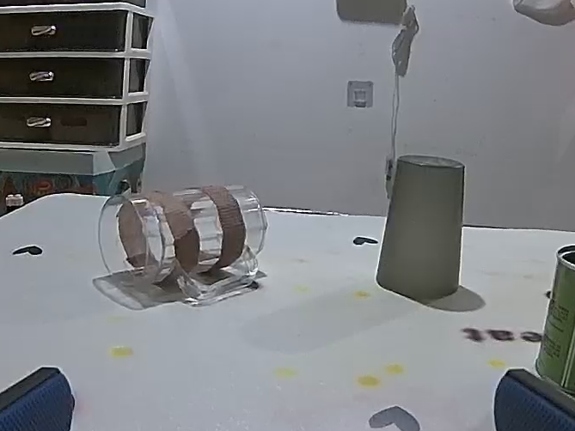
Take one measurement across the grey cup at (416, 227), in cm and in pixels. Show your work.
True span: about 6.9 cm
Opposite edges: (386, 226), (461, 229)
Span in pixels = sqrt((461 - 386)^2 + (229 - 226)^2) = 75 px
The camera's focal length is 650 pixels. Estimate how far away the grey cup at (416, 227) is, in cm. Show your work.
Distance from the camera = focal length * true span / span in pixels = 650 * 6.9 / 75 = 59.8 cm
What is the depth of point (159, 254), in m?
0.531
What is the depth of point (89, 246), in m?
0.643
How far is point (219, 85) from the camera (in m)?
1.422
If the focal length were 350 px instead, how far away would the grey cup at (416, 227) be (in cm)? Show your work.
Distance from the camera = focal length * true span / span in pixels = 350 * 6.9 / 75 = 32.2 cm
